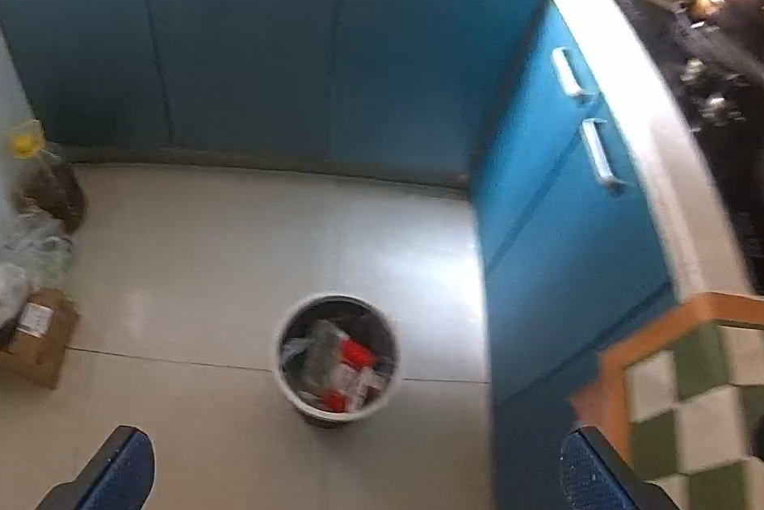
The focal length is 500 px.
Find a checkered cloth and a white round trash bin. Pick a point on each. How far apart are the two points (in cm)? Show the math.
Checkered cloth: pixel (697, 398), depth: about 40.7 cm
White round trash bin: pixel (329, 332), depth: about 96.4 cm
Gap in the image plane: about 39.8 cm
Depth gap = 96.4 - 40.7 = 55.7 cm
Straight-line distance = sqrt(gap in the image plane^2 + depth gap^2) = sqrt(39.8^2 + 55.7^2) = 68.5 cm
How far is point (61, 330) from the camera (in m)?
1.02
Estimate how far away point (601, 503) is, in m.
0.09
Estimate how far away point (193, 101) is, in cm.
112.7
